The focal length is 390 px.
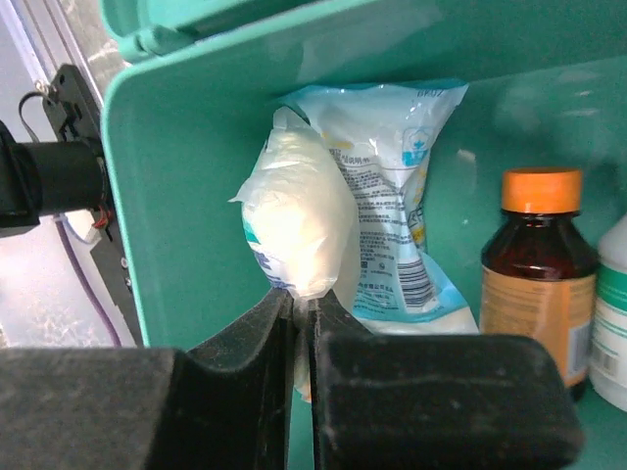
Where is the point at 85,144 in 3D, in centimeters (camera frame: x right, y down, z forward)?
(-21.4, -8.0, 34.8)

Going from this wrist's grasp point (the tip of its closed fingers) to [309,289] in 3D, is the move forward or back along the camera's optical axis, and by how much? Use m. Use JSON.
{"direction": "back", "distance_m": 0.027}

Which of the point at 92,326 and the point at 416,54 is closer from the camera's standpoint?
the point at 416,54

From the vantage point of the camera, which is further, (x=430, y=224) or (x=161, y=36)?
(x=430, y=224)

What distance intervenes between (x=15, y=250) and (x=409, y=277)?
0.566m

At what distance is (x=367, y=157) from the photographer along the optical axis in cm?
17.6

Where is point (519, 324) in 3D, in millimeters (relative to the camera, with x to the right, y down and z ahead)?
(82, 38, 157)

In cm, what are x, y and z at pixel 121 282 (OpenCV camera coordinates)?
(-20.1, 5.1, 38.7)

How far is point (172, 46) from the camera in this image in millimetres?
122

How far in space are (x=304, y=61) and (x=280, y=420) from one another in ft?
0.361

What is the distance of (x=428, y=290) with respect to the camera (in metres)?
0.191

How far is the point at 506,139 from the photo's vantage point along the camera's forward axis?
184 millimetres

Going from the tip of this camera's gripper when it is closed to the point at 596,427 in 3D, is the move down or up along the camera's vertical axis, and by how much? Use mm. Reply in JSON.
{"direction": "down", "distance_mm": 60}

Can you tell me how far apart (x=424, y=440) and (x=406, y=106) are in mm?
153

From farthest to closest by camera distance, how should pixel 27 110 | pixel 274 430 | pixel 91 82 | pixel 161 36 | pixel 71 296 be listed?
pixel 71 296, pixel 27 110, pixel 91 82, pixel 161 36, pixel 274 430

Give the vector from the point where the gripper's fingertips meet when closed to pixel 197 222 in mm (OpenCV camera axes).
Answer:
(-55, -21, 32)

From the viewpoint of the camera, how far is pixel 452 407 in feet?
0.099

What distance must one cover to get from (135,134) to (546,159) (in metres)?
0.180

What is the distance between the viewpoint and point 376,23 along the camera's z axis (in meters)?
0.098

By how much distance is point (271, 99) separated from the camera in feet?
0.621

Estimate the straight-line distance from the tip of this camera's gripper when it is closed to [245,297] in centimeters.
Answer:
7.3

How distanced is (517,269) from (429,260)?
0.149ft

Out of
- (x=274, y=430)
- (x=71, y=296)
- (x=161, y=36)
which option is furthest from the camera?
(x=71, y=296)

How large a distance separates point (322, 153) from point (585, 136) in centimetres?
11.6

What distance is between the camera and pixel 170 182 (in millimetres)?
169

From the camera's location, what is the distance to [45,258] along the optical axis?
0.473 metres

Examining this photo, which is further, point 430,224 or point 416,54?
point 430,224
